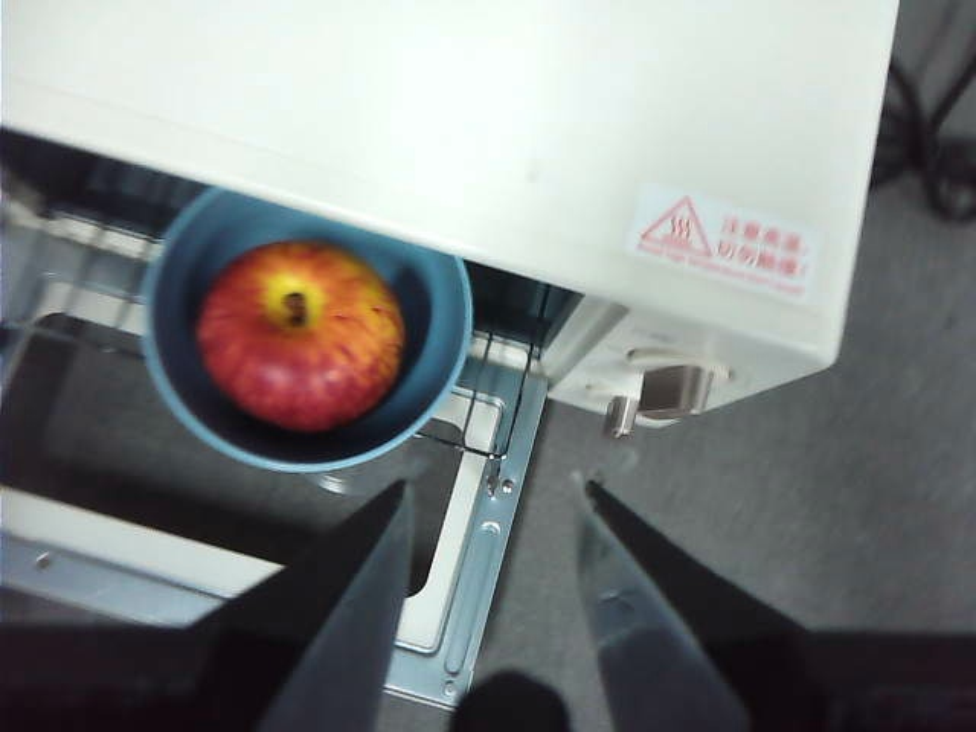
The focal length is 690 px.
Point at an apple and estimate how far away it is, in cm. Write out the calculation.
Position in the image: (301, 337)
Endpoints: (218, 279), (387, 391)
Span in the image = sqrt((387 - 218)**2 + (391 - 279)**2) = 203 px
True span ~ 7.3 cm
Depth = focal length * true span / span in the image = 690 * 7.3 / 203 = 24.8 cm
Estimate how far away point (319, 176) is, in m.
0.20
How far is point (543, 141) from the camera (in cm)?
20.3
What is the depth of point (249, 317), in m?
0.24
